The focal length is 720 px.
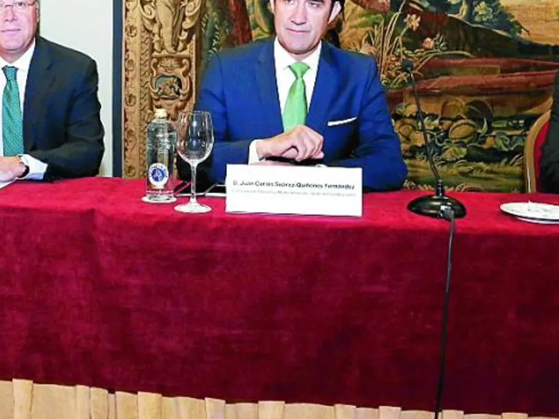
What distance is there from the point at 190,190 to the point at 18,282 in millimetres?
510

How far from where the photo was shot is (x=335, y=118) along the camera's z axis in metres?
2.29

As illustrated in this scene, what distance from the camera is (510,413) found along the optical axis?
1613mm

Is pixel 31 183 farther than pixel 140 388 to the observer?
Yes

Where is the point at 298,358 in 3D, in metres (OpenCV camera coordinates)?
(0.04, 0.32, 1.58)

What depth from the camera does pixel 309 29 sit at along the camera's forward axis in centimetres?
221

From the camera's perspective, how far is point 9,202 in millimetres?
1587

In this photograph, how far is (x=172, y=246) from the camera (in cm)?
154

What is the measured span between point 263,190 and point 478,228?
45cm

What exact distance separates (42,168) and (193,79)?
1.67 m

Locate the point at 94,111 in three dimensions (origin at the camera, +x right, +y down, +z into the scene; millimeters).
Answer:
(-637, -337, 2409)

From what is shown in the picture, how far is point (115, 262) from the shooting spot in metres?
1.55

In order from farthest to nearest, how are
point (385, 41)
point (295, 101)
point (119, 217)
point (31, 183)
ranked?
point (385, 41), point (295, 101), point (31, 183), point (119, 217)

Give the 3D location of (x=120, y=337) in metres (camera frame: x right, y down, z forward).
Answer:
(-0.35, 0.28, 1.57)

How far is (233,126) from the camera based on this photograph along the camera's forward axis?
7.47 ft

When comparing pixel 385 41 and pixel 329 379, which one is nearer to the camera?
pixel 329 379

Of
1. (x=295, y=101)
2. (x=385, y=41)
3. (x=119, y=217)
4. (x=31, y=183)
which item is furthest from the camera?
(x=385, y=41)

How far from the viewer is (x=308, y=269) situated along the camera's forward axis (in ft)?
5.04

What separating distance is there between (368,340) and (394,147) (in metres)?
0.86

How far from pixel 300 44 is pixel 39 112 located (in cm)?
90

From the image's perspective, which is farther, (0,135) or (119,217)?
(0,135)

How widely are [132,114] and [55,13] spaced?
659 mm

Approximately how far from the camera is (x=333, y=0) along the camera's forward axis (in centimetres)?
219
